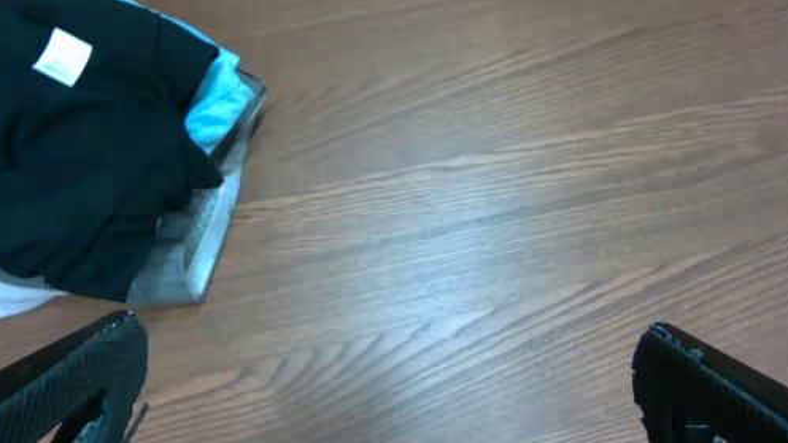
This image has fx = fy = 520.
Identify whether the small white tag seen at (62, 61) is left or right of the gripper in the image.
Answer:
Left, that's it.
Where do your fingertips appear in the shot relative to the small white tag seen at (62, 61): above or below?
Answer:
In the shot, the fingertips are below the small white tag seen at (62, 61).
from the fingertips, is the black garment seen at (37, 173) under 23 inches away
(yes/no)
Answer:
yes
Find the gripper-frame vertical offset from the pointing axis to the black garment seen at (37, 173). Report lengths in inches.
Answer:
Shift 3.6 inches down.
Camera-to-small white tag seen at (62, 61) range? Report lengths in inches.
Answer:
Roughly 14.0 inches from the viewpoint.
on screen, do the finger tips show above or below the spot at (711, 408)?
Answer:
In the picture, the finger tips are above the spot at (711, 408).
